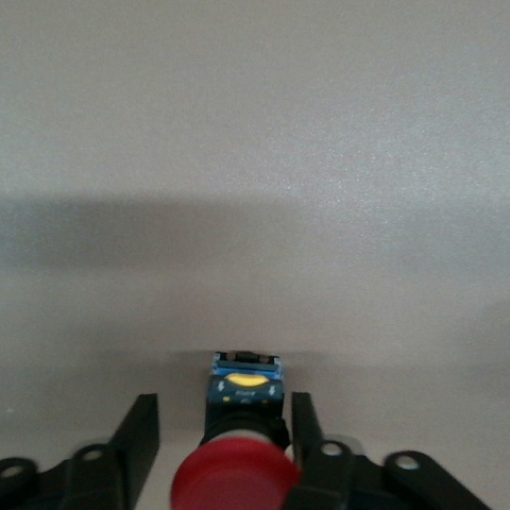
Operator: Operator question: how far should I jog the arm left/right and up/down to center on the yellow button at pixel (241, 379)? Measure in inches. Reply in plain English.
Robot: That's 0.3 inches to the right and 0.5 inches up.
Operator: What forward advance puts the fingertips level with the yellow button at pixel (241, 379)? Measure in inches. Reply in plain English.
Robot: About 0.3 inches along the axis.
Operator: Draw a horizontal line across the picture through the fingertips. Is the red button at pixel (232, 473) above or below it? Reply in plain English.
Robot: In the picture, the red button at pixel (232, 473) is below the fingertips.
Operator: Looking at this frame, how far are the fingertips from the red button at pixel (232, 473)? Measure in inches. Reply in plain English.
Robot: Close to 1.7 inches.
